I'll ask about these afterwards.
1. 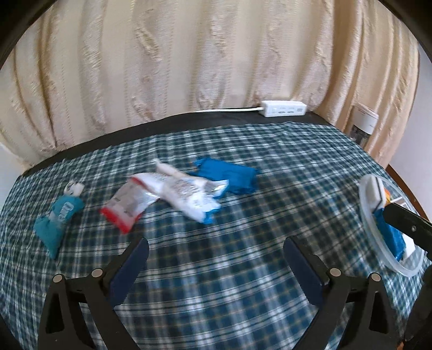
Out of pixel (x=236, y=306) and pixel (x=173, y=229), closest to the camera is pixel (x=236, y=306).
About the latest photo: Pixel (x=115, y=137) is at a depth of 14 in.
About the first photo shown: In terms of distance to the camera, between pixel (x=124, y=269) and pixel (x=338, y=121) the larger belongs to pixel (x=338, y=121).
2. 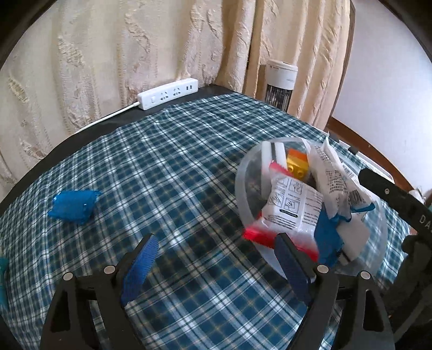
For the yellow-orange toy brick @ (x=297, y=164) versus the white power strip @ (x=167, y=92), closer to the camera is the yellow-orange toy brick.
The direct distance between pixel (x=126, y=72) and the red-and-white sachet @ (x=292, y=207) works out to 17 in.
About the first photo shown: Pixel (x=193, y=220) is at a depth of 8 in.
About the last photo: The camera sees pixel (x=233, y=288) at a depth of 5 in.
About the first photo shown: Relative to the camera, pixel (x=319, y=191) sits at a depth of 9 in.
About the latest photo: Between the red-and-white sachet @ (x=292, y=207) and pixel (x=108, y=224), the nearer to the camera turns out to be the red-and-white sachet @ (x=292, y=207).
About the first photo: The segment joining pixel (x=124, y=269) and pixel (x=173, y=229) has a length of 5 in.
